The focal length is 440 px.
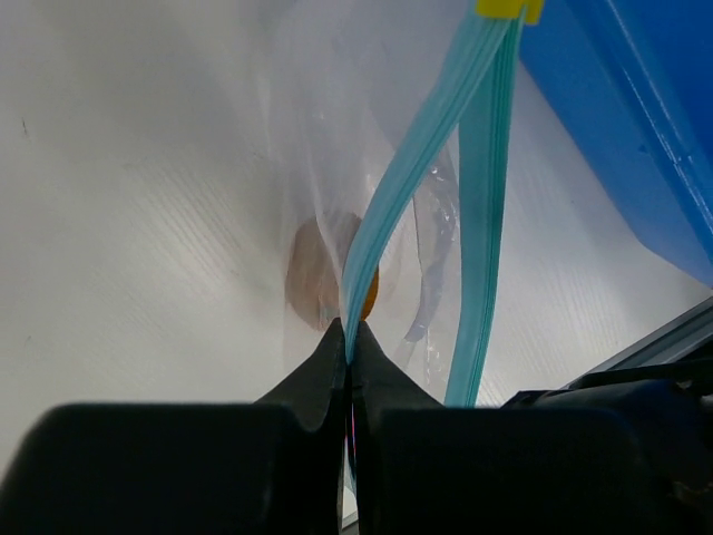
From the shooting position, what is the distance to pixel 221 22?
0.745 ft

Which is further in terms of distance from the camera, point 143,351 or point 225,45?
point 143,351

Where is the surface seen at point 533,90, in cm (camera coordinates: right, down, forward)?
(11.3, -11.7, 28.0)

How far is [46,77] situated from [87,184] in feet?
0.18

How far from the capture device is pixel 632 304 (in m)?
0.38

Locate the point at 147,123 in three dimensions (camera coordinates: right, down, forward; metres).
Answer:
(-0.117, -0.082, 0.239)

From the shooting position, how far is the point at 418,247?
0.30m

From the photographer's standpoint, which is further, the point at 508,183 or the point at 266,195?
the point at 508,183

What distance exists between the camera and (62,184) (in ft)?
0.79

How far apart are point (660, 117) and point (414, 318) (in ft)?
0.68

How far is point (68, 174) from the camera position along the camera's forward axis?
0.788 ft

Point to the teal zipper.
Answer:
(392, 190)

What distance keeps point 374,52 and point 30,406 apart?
1.051ft

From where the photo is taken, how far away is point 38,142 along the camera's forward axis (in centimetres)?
23.1

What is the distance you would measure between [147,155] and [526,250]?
26.6cm

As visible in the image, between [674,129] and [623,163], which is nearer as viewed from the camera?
[674,129]

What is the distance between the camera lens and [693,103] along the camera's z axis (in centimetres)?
30.6

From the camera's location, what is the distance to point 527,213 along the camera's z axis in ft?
1.04
